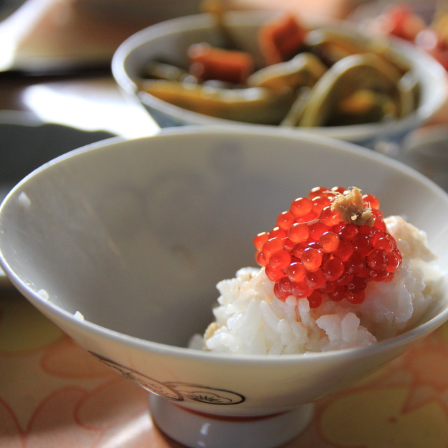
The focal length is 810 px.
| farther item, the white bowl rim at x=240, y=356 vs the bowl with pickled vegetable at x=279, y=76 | the bowl with pickled vegetable |
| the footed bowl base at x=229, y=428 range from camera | 20 cm |
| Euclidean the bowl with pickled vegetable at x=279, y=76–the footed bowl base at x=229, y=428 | 16 cm |
